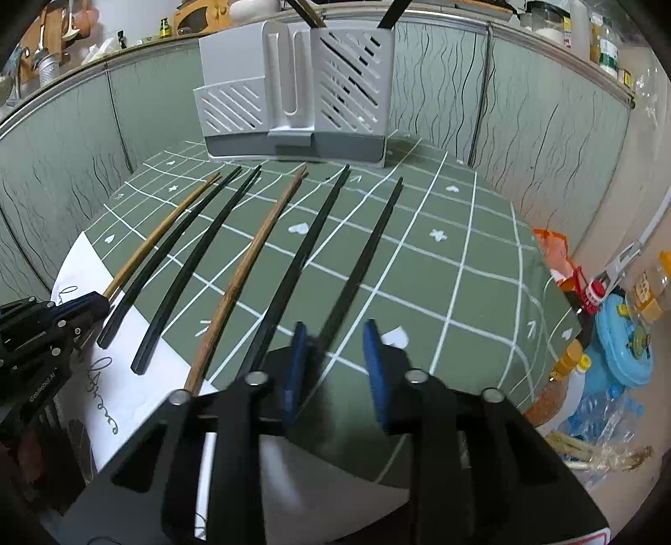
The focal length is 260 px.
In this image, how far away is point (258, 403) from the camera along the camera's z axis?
0.217 ft

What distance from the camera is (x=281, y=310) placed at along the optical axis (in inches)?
6.61

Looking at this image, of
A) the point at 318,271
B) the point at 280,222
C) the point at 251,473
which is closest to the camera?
the point at 251,473

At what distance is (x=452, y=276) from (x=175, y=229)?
0.27 meters

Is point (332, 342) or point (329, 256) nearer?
point (332, 342)

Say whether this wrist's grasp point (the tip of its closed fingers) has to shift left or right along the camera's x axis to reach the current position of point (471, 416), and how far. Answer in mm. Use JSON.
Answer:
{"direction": "right", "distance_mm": 40}

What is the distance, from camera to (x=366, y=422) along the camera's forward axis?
117 millimetres

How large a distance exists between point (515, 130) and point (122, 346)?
35.36 inches

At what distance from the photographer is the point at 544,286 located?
18.8 cm

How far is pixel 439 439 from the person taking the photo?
0.05m

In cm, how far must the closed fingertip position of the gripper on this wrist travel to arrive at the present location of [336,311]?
3.9

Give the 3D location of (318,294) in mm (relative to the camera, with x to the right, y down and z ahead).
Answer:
(-10, 18, 176)

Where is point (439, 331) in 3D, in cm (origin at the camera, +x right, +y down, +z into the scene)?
(7.0, 4.1, 15.5)

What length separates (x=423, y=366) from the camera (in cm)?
13.9

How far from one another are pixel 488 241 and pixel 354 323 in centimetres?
15.7

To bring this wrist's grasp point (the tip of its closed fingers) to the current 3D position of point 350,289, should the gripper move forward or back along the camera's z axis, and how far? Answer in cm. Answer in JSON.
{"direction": "forward", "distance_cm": 5.1}

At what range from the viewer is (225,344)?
0.15 metres

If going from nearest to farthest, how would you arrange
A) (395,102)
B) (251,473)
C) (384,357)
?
(251,473), (384,357), (395,102)

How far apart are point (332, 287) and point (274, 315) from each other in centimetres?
4.5

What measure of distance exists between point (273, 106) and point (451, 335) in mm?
318

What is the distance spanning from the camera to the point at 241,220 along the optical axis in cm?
23.6

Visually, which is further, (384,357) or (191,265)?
(191,265)

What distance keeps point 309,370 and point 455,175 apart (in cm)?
32.1

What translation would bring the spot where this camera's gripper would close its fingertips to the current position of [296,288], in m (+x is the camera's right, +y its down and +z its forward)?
(-0.027, -0.022, 0.051)

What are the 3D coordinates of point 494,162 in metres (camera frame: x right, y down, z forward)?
(0.485, -0.319, 0.617)

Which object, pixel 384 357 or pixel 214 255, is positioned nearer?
pixel 384 357

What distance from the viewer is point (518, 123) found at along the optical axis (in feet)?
1.62
